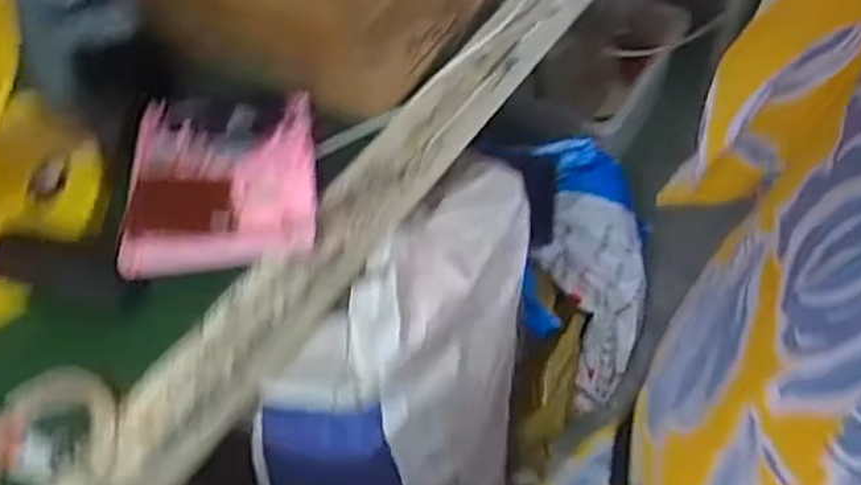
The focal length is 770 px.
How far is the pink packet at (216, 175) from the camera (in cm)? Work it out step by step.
Edge pixels: (128, 186), (317, 186)
Actual size: about 14.6 cm
Size in pixels = 317 - 128 = 189 px
Distance = focal length * actual size / size in pixels = 770 * 14.6 / 189 = 59.5 cm
